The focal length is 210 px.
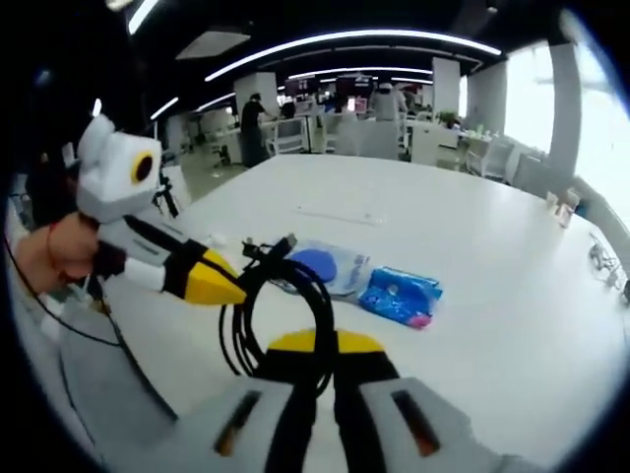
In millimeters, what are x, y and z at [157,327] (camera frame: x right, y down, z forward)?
(-348, 185, 296)

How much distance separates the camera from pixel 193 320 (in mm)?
319

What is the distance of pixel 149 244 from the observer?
114 millimetres

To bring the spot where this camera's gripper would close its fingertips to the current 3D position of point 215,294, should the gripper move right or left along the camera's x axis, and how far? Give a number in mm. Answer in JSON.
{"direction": "left", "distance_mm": 89}

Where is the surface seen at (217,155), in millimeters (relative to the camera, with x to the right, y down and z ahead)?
(-2703, -2107, 4377)

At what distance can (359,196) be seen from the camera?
2.140ft

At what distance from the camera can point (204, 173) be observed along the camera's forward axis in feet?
12.801

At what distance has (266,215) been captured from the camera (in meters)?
0.603

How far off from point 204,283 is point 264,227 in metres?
0.445

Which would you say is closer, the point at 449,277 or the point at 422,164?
the point at 449,277

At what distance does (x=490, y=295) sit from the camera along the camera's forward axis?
304 mm

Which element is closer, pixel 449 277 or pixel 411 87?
pixel 449 277

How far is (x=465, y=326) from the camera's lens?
0.269 m

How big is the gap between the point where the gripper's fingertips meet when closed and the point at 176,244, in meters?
0.148

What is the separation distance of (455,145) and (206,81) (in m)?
6.994

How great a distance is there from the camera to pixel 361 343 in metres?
0.087

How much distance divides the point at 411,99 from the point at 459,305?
5.858 meters

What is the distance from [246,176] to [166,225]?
870 millimetres

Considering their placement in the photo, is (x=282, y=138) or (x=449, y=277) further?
(x=282, y=138)

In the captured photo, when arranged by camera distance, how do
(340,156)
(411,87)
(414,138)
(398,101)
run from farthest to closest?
(411,87)
(414,138)
(398,101)
(340,156)

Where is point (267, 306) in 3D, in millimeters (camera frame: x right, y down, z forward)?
(-103, 121, 346)

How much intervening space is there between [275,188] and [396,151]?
892 millimetres

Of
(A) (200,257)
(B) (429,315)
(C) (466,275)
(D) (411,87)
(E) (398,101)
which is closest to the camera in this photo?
(A) (200,257)

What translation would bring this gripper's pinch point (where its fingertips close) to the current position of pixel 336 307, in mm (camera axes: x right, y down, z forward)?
(8, 61, 209)

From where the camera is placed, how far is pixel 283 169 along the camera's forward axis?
36.98 inches

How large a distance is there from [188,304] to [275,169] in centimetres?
77.8

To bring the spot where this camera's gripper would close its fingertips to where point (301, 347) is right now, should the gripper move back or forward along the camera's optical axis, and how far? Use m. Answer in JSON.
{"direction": "back", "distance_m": 0.045}
